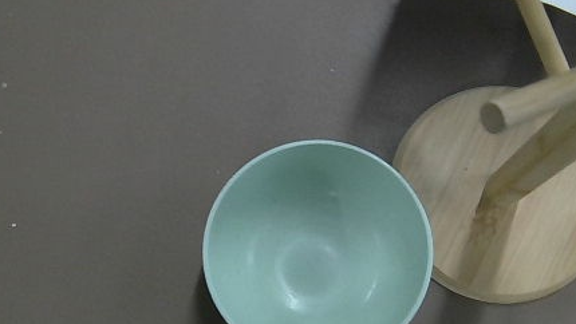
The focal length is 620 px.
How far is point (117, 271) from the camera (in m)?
0.416
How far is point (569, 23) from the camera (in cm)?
45.4
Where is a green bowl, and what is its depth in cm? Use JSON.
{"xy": [316, 243], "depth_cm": 41.2}
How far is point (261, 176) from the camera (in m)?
0.380
